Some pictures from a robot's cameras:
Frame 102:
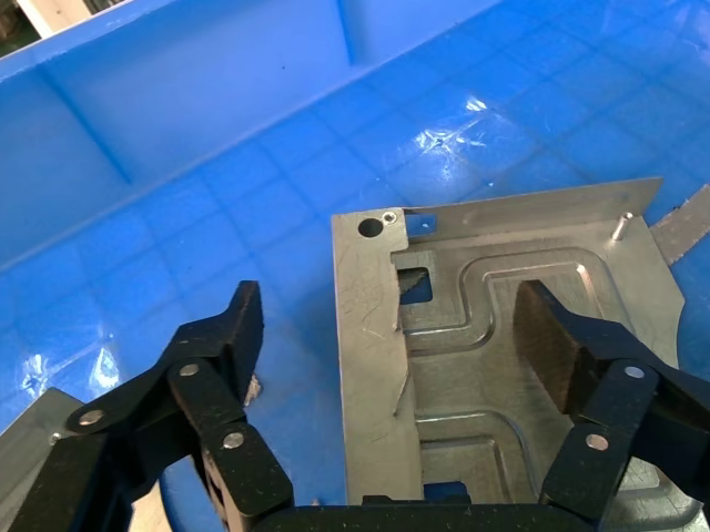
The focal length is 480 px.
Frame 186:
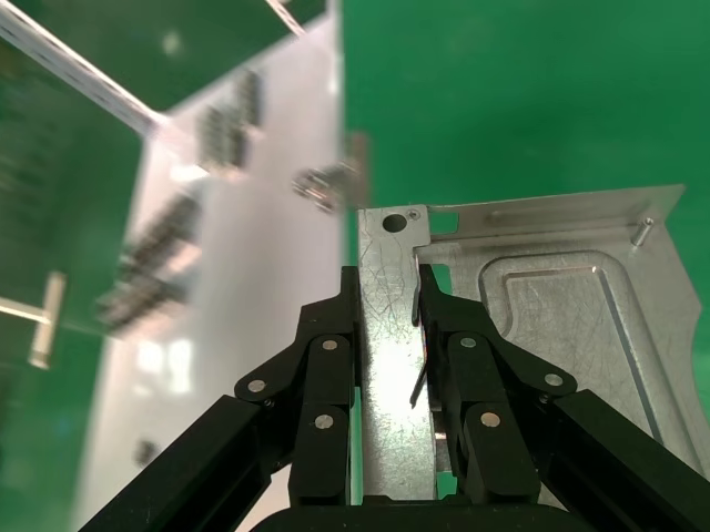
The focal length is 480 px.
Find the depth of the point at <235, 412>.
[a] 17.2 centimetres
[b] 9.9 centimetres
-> [b] 9.9 centimetres
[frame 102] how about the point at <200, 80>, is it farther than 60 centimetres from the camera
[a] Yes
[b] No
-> [b] No
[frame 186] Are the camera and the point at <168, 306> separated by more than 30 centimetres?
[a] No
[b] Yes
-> [b] Yes
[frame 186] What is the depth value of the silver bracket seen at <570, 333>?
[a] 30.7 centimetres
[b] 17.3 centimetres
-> [b] 17.3 centimetres
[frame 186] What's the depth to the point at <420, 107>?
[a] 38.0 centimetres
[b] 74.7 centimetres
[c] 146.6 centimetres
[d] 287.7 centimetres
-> [a] 38.0 centimetres
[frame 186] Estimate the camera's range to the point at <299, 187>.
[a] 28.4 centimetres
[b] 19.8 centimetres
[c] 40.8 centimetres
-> [c] 40.8 centimetres
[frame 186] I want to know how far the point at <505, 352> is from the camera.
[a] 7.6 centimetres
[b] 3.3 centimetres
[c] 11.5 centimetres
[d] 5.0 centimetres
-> [c] 11.5 centimetres
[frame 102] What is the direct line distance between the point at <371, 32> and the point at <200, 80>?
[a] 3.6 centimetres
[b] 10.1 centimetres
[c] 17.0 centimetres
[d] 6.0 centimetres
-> [b] 10.1 centimetres
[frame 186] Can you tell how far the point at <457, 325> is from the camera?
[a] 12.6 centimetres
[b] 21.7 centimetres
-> [a] 12.6 centimetres
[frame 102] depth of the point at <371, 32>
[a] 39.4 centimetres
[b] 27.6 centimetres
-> [b] 27.6 centimetres
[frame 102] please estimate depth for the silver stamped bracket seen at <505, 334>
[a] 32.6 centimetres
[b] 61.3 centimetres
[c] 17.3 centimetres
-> [c] 17.3 centimetres
